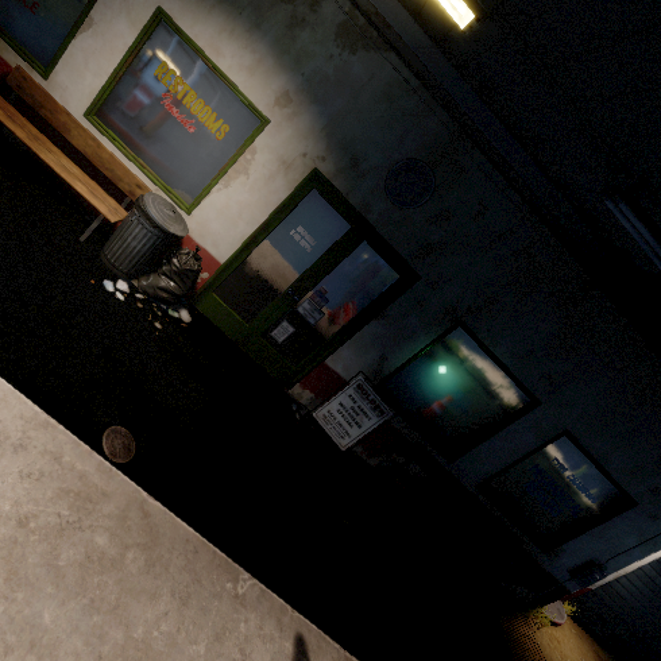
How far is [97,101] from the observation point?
190 inches

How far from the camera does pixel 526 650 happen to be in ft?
23.2

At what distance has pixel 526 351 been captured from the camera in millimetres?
6044

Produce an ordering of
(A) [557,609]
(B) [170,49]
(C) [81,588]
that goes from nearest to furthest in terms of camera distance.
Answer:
(C) [81,588]
(B) [170,49]
(A) [557,609]

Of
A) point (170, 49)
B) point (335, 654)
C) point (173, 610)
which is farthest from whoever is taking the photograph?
point (170, 49)

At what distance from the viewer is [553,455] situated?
6772mm

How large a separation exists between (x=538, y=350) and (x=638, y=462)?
7.74 feet

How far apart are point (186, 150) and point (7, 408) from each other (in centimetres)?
363

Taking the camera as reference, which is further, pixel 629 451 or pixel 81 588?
pixel 629 451

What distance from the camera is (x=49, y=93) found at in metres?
4.69

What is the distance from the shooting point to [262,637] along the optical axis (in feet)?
10.9

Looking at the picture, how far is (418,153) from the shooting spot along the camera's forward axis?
16.5 ft

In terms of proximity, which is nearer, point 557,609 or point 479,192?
point 479,192

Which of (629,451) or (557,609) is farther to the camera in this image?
(557,609)

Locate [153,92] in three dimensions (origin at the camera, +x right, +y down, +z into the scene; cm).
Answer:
(-215, -289, 484)

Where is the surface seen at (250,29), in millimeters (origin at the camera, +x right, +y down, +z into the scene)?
(-902, -3382, 4522)

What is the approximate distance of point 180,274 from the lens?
524cm

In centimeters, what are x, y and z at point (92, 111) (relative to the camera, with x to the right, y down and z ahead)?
(-293, -271, 489)

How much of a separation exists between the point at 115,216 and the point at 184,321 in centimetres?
155

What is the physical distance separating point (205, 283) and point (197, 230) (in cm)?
74

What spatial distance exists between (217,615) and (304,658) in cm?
85

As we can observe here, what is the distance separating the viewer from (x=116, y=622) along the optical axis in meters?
2.60

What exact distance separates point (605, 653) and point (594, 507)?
4812mm
